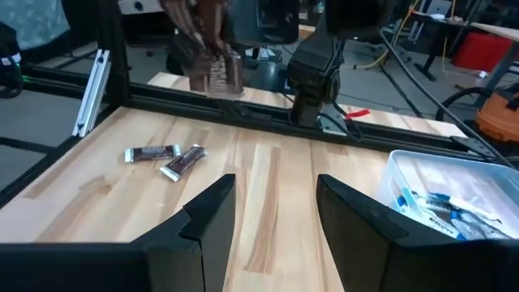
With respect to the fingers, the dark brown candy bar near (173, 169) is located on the left.
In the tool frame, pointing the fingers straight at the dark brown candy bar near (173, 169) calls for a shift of 13.0 centimeters to the left and 10.9 centimeters down.
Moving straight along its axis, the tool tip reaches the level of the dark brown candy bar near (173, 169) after 24.1 centimeters.
